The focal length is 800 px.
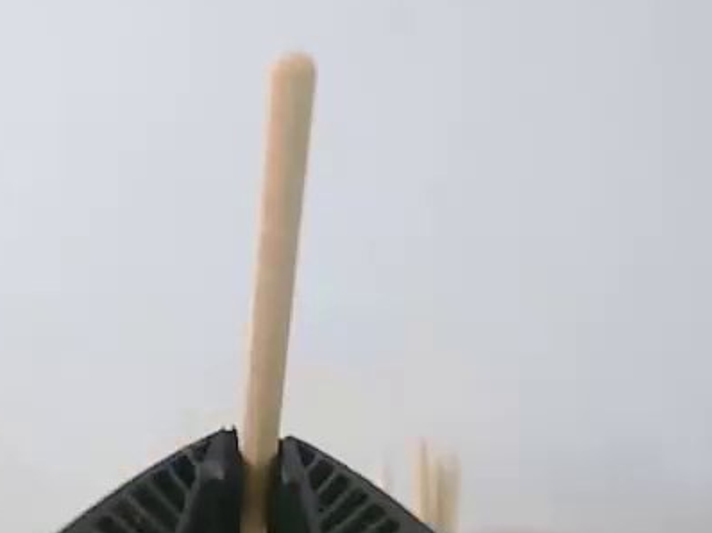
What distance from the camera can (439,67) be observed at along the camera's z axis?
39.1 cm

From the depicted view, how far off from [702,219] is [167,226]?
0.286 m

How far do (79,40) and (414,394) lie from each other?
0.904 ft

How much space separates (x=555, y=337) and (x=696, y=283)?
0.073 metres

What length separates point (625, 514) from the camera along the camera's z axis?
46.0cm

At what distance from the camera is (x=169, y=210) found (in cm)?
47.0

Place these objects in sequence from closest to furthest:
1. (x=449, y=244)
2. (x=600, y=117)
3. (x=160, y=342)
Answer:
(x=600, y=117) < (x=449, y=244) < (x=160, y=342)

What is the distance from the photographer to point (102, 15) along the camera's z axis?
0.434m

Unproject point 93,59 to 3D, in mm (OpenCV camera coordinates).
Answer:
(-146, -115, 446)

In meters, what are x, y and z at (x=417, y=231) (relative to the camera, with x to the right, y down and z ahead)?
(0.032, -0.018, 0.429)

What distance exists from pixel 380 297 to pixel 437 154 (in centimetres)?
9.0

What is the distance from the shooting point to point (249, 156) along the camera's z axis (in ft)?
1.442

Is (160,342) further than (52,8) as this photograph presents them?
Yes

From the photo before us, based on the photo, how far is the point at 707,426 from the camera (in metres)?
0.424

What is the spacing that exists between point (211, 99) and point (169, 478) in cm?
35.0

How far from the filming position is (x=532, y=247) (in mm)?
413

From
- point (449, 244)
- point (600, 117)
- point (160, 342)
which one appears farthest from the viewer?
point (160, 342)

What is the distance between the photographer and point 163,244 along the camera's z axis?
18.95 inches

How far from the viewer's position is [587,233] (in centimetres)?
40.2

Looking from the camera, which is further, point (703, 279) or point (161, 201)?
point (161, 201)

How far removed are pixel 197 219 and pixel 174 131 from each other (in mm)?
52

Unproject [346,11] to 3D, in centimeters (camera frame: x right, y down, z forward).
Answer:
(-0.5, -12.3, 39.3)
